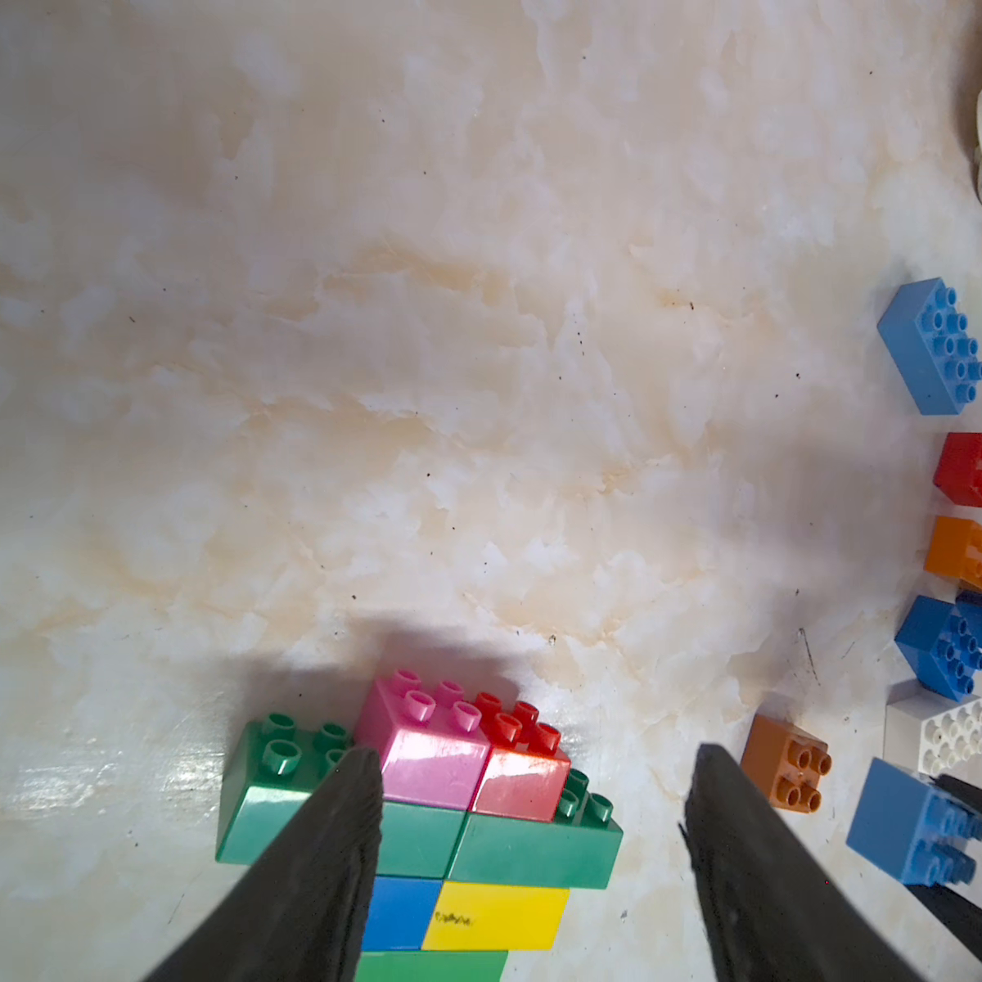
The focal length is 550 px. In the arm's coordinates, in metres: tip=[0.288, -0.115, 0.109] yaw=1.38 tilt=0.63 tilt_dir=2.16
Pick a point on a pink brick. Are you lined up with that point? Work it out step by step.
Pink brick: pixel (421, 727)
Spot straight below the gripper: (394, 624)
Offset right in the image ≈ 0.000 m
Offset up in the image ≈ -0.019 m
Image right, in the arm's axes = (cos(yaw), sin(yaw)) = (cos(1.38), sin(1.38)) = (0.190, 0.982)
Image up, in the arm's axes = (-sin(yaw), cos(yaw)) = (-0.982, 0.190)
Move = offset right × image right + offset up × image up = 0.000 × (0.190, 0.982) + (-0.019) × (-0.982, 0.190) = (0.019, -0.004) m
New position = tip + move = (0.288, -0.115) + (0.019, -0.004) = (0.307, -0.119) m
Length of the move = √(0.019² + (-0.004)²) = 0.019 m
Lined up (within 0.02 m)? 0.019 < 0.02, so yes
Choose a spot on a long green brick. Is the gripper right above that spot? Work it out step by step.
Long green brick: pixel (509, 850)
Spot straight below the gripper: (394, 624)
Offset right in the image ≈ 0.026 m
Offset up in the image ≈ -0.062 m
Image right, in the arm's axes = (cos(yaw), sin(yaw)) = (cos(1.38), sin(1.38)) = (0.190, 0.982)
Image up, in the arm's axes = (-sin(yaw), cos(yaw)) = (-0.982, 0.190)
Move = offset right × image right + offset up × image up = 0.026 × (0.190, 0.982) + (-0.062) × (-0.982, 0.190) = (0.066, 0.014) m
New position = tip + move = (0.288, -0.115) + (0.066, 0.014) = (0.354, -0.101) m
Length of the move = √(0.066² + 0.014²) = 0.067 m
Lined up (within 0.02 m)? 0.067 ≥ 0.02, so no
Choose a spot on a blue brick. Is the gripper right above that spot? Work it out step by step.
Blue brick: pixel (912, 826)
Spot straight below the gripper: (394, 624)
Offset right in the image ≈ 0.158 m
Offset up in the image ≈ -0.069 m
Image right, in the arm's axes = (cos(yaw), sin(yaw)) = (cos(1.38), sin(1.38)) = (0.190, 0.982)
Image up, in the arm's axes = (-sin(yaw), cos(yaw)) = (-0.982, 0.190)
Move = offset right × image right + offset up × image up = 0.158 × (0.190, 0.982) + (-0.069) × (-0.982, 0.190) = (0.098, 0.142) m
New position = tip + move = (0.288, -0.115) + (0.098, 0.142) = (0.386, 0.027) m
Length of the move = √(0.098² + 0.142²) = 0.173 m
Lined up (within 0.02 m)? 0.173 ≥ 0.02, so no
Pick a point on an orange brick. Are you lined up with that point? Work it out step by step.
Orange brick: pixel (967, 554)
Spot straight below the gripper: (394, 624)
Offset right in the image ≈ 0.318 m
Offset up in the image ≈ -0.005 m, ignoring height (the point only appears above the landing spot because of the viewpoint)
Image right, in the arm's axes = (cos(yaw), sin(yaw)) = (cos(1.38), sin(1.38)) = (0.190, 0.982)
Image up, in the arm's axes = (-sin(yaw), cos(yaw)) = (-0.982, 0.190)
Move = offset right × image right + offset up × image up = 0.318 × (0.190, 0.982) + (-0.005) × (-0.982, 0.190) = (0.065, 0.311) m
New position = tip + move = (0.288, -0.115) + (0.065, 0.311) = (0.353, 0.196) m
Length of the move = √(0.065² + 0.311²) = 0.318 m
Lined up (within 0.02 m)? 0.318 ≥ 0.02, so no
